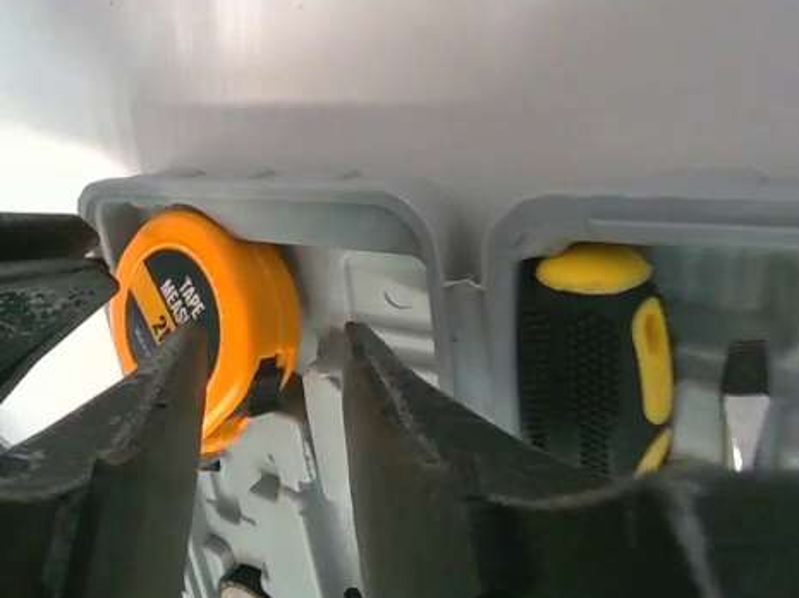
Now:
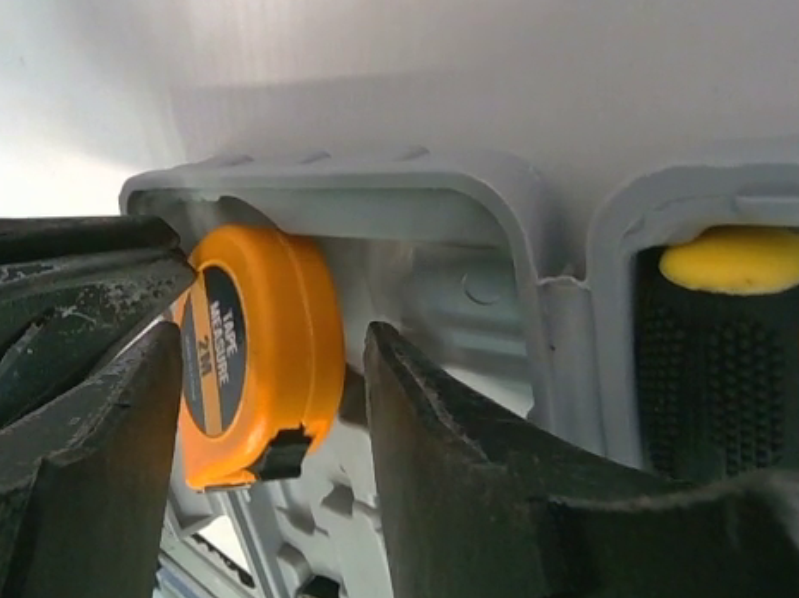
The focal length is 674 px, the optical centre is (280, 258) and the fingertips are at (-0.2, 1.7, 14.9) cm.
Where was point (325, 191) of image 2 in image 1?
[272, 203]
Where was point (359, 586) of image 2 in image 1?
[282, 571]
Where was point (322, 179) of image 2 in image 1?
[270, 193]
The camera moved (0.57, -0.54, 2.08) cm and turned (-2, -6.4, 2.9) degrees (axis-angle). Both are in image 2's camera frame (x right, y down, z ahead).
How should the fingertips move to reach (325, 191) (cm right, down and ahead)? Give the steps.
Match in image 1: (272, 203)
Lens distortion: small
Corrected for the turn = (272, 203) rotated by (2, 6.4, -2.9) degrees = (344, 177)
Shift in x = 344 - 325 = 19 px
Pixels from centre = 344 - 280 = 64 px
Depth = (focal length · move right - pixels from centre · move ahead) / shift = (674 · 0.57 - 64 · 2.08) / 19 = (384.18 - 133.12) / 19 = 251.06 / 19 = 13.2 cm
Right of the camera = (x - centre x) · depth / focal length = (325 - 280) · 13.2 / 674 = 0.9 cm
Down from the camera = (y - centre y) · depth / focal length = (191 - 258) · 13.2 / 674 = -1.3 cm
From the fingertips = (right, down, depth) - fingertips = (0.9, -1.3, 13.2) - (-0.2, 1.7, 14.9) = (1.1, -3.0, -1.7) cm
Is that point where the fingertips would close? no
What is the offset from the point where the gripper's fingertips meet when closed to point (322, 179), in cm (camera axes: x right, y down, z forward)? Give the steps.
Match in image 1: (270, 193)
Lens distortion: small
Corrected for the turn = (270, 193) rotated by (2, 6.4, -2.9) degrees = (342, 167)
Shift in x = 342 - 322 = 20 px
Pixels from centre = 342 - 280 = 62 px
Depth = (focal length · move right - pixels from centre · move ahead) / shift = (674 · 0.57 - 62 · 2.08) / 20 = (384.18 - 128.96) / 20 = 255.22 / 20 = 12.8 cm
Right of the camera = (x - centre x) · depth / focal length = (322 - 280) · 12.8 / 674 = 0.8 cm
Down from the camera = (y - centre y) · depth / focal length = (179 - 258) · 12.8 / 674 = -1.5 cm
From the fingertips = (right, down, depth) - fingertips = (0.8, -1.5, 12.8) - (-0.2, 1.7, 14.9) = (1.0, -3.2, -2.1) cm
Is that point where the fingertips would close? no
